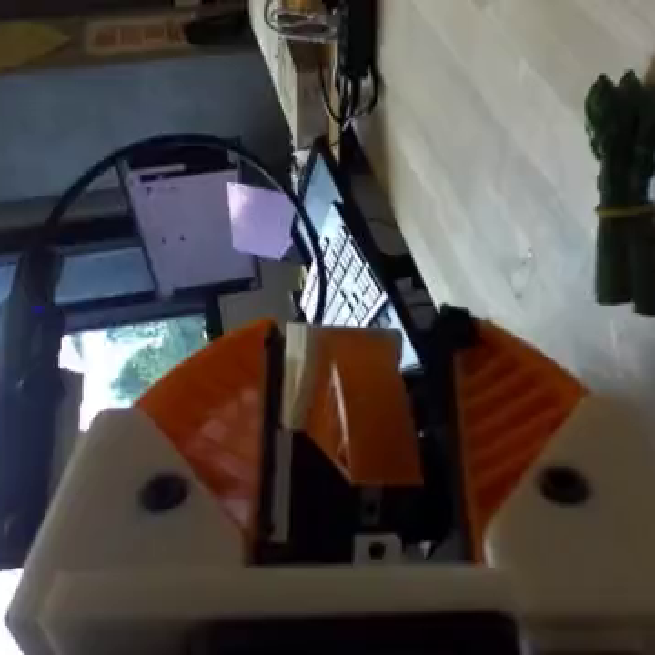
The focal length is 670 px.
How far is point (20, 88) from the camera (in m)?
3.473
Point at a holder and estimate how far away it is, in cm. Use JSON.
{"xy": [341, 390], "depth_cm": 19.4}
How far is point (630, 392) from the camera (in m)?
0.331
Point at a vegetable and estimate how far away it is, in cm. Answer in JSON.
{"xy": [628, 182], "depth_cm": 28.2}
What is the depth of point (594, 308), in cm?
35.3
